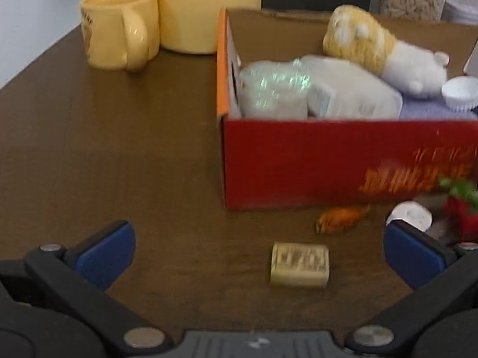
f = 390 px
> Which one is more distant from the lens: the plush toy or the small tan eraser?
The plush toy
> How wide is the small tan eraser, so I know how far to open the claw?
Around 3.1 centimeters
